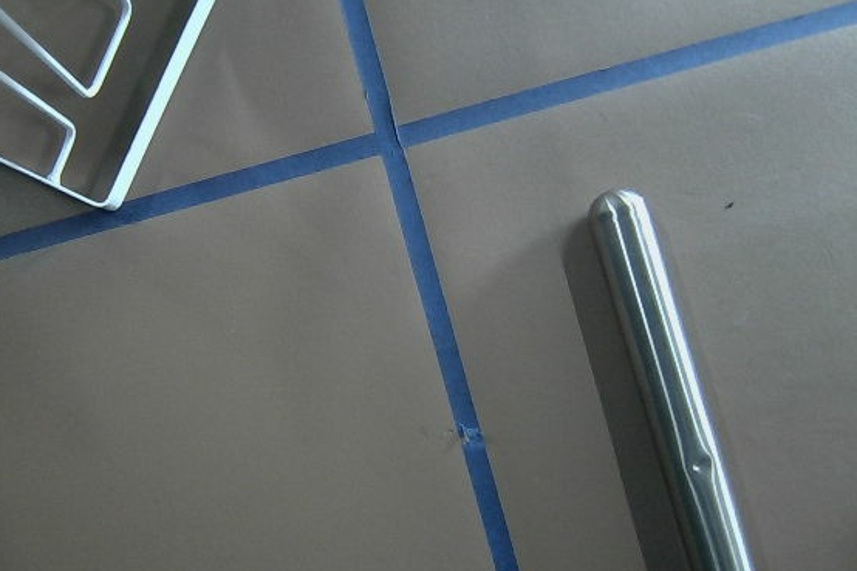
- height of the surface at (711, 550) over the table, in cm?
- Its height is 1.9cm.
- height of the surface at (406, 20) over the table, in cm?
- It's 0.0cm up.
